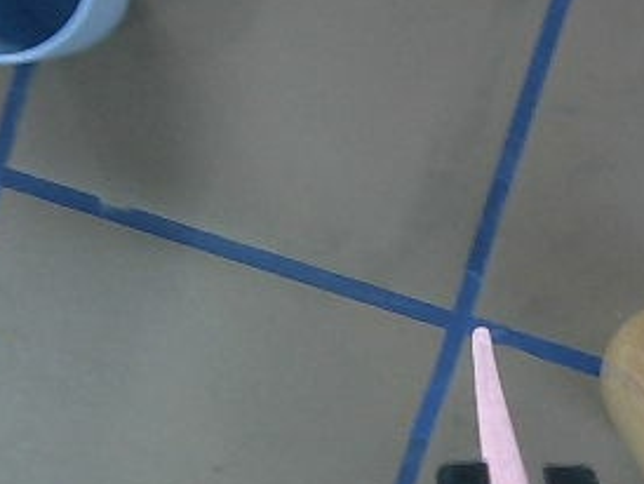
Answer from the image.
camera depth of the point at x=106, y=121: 57 centimeters
3D dist the point at x=247, y=306 to the point at x=81, y=85: 14 centimeters
the point at x=52, y=130 depth estimate: 57 centimeters
the point at x=81, y=85 range from camera: 56 centimeters
the point at x=252, y=66 z distance from camera: 55 centimeters
the point at x=139, y=306 depth estimate: 58 centimeters
